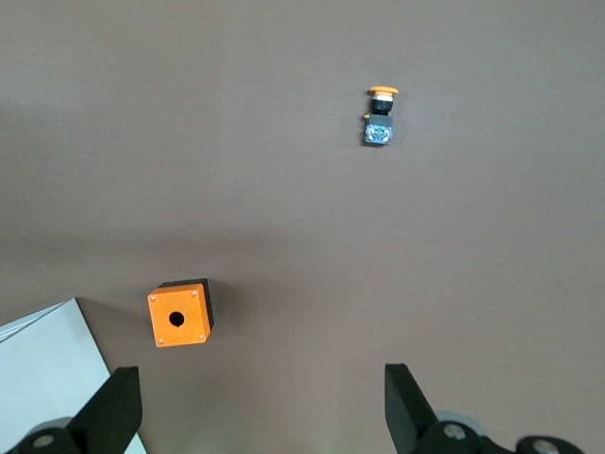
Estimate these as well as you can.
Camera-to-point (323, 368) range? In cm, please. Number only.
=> 65.5
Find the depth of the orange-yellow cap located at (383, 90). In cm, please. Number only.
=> 56.3
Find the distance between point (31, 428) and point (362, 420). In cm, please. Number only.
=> 45.9
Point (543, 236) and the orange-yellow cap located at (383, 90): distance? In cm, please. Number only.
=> 32.1
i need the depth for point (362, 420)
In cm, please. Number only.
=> 66.9
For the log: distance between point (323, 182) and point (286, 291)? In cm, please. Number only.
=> 17.3
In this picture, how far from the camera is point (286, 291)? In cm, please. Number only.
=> 63.5
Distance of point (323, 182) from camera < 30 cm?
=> no
